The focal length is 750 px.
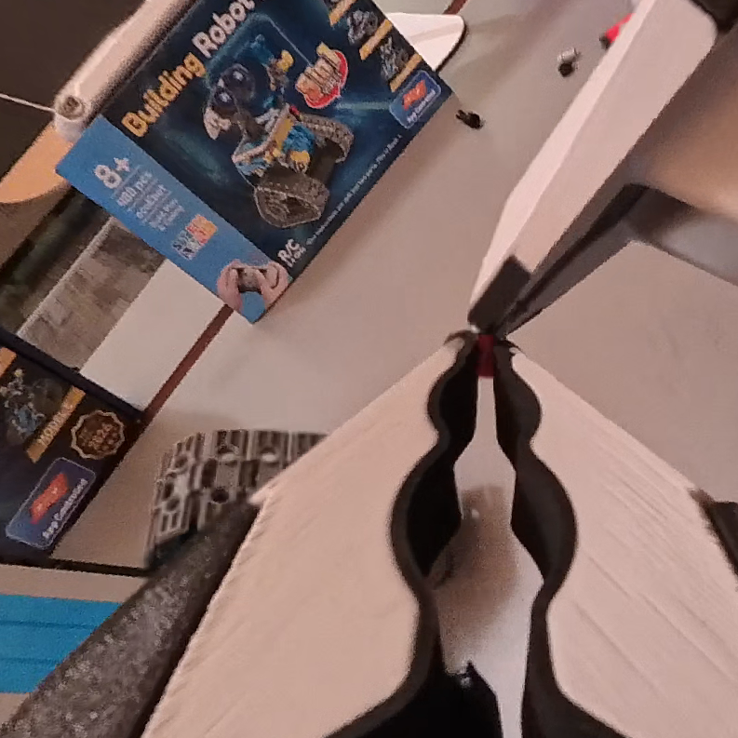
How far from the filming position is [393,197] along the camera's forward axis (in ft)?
1.445

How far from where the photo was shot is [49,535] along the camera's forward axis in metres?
0.483

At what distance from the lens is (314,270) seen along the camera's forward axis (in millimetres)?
460

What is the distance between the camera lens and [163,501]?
0.779 ft

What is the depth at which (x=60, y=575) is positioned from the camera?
20.2 cm

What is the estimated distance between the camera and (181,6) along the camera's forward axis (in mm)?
418

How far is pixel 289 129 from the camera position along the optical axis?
0.449m

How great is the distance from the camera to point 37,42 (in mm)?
429
